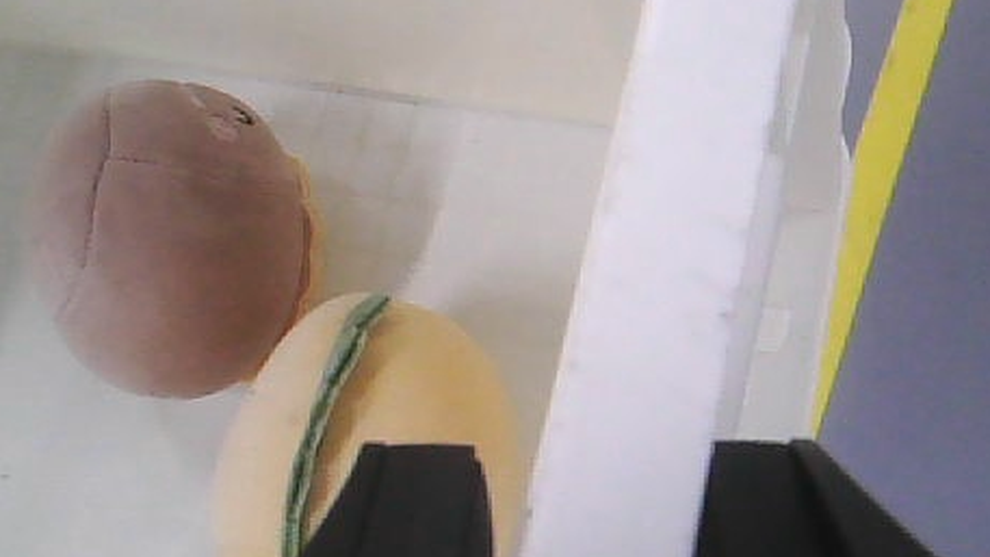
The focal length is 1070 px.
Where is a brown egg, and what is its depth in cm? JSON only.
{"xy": [170, 213], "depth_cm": 29.4}
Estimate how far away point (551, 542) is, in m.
0.087
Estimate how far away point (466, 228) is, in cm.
36.2
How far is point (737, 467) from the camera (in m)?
0.102
